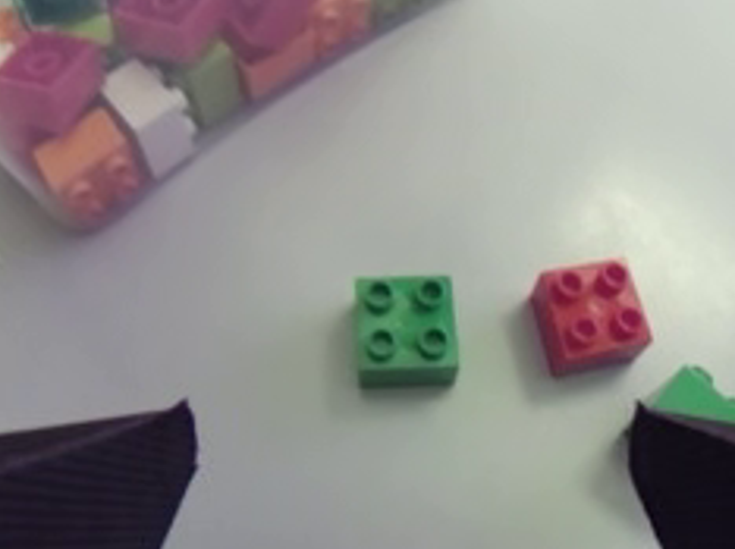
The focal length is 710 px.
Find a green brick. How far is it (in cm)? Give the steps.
Location: (409, 346)
Edge pixels: (406, 277), (406, 384)
Span in pixels = 384 - 277 = 107 px
Actual span ≈ 3.4 cm
Depth = focal length · actual span / span in pixels = 710 · 3.4 / 107 = 22.6 cm
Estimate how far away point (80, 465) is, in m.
0.07
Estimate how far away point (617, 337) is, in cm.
22.2
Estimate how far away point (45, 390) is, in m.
0.23
